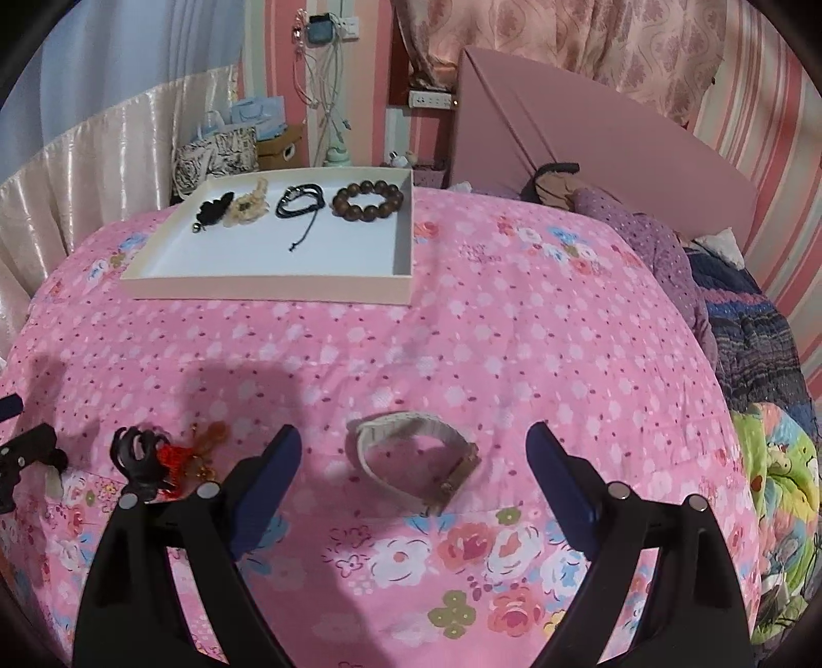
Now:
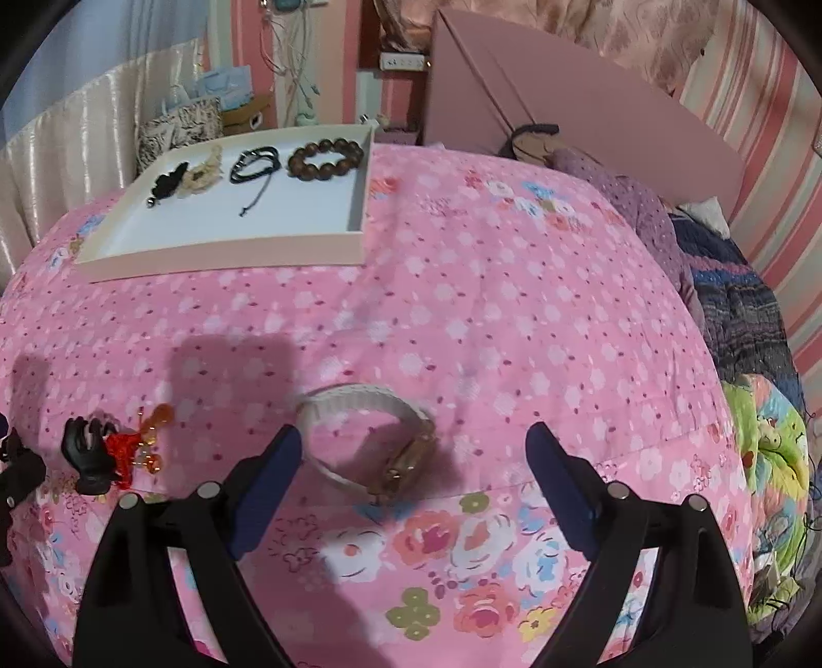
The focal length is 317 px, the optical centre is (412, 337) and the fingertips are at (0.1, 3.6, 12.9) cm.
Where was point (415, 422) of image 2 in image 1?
[461, 445]
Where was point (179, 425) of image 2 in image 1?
[236, 442]
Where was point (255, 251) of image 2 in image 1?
[309, 287]
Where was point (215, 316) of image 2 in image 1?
[271, 344]
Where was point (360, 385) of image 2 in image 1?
[412, 412]
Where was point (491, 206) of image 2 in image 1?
[522, 252]
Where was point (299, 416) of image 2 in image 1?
[359, 438]
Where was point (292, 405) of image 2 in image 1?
[348, 428]
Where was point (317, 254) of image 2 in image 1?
[368, 293]
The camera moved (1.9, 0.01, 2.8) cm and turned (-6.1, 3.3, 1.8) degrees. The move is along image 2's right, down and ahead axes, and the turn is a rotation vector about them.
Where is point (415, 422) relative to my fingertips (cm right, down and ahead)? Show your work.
Same point in image 1: (461, 445)
Lens distortion: too large to triangulate
Depth by eye: about 16.9 cm
Right of the camera = (x - centre x) * depth / focal length = (415 - 412) * 16.9 / 317 = 0.2 cm
Down from the camera = (y - centre y) * depth / focal length = (422 - 337) * 16.9 / 317 = 4.5 cm
Offset = (right, down, depth) - fingertips = (0.2, 4.5, 16.9) - (0.1, 3.6, 12.9) = (0.1, 0.9, 4.0) cm
Would the fingertips close on that exact spot? no
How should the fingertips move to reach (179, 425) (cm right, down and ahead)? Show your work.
Same point in image 1: (236, 442)
Lens distortion: too large to triangulate
Depth by eye: about 15.7 cm
Right of the camera: about -14.9 cm
Down from the camera: about 5.6 cm
Offset = (right, down, depth) - fingertips = (-14.9, 5.6, 15.7) - (0.1, 3.6, 12.9) = (-15.0, 2.0, 2.8) cm
Would the fingertips close on that exact spot? no
